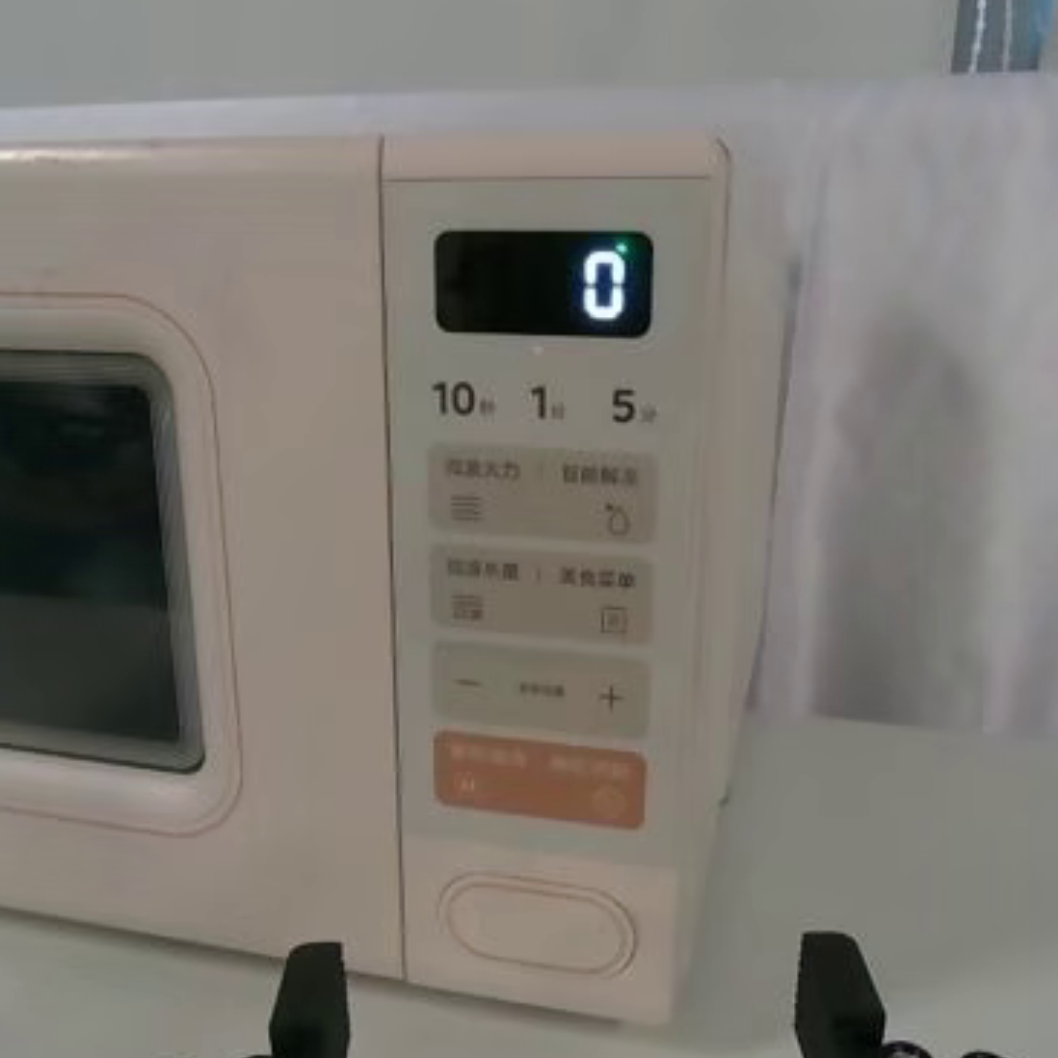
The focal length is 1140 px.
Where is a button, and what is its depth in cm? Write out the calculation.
Location: (504, 917)
Opposite edges: (444, 908), (635, 940)
Apparent span = √((635 − 444)² + (940 − 908)²) = 194 px
True span ≈ 5.7 cm
Distance = focal length × true span / apparent span = 1140 × 5.7 / 194 = 33.5 cm
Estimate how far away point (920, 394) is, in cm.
59.4
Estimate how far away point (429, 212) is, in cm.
27.4
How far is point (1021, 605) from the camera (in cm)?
61.0
